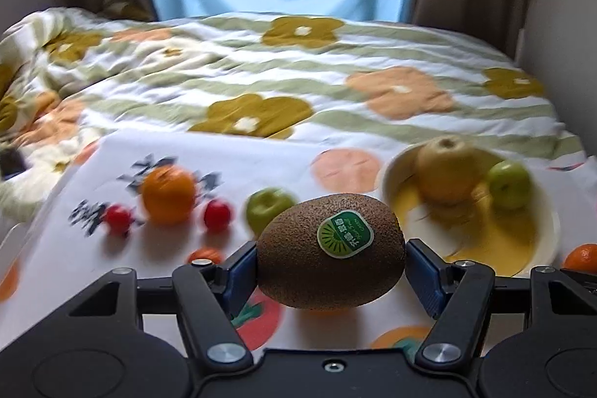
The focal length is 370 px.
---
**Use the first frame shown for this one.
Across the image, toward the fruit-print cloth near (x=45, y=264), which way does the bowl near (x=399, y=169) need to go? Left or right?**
left

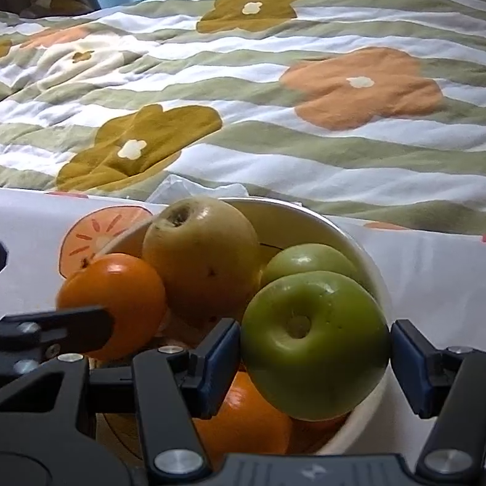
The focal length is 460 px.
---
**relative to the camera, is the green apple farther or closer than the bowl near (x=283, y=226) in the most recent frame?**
closer

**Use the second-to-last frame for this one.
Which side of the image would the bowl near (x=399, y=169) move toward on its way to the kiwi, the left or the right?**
left

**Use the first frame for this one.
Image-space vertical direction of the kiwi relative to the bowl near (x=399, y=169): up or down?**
down

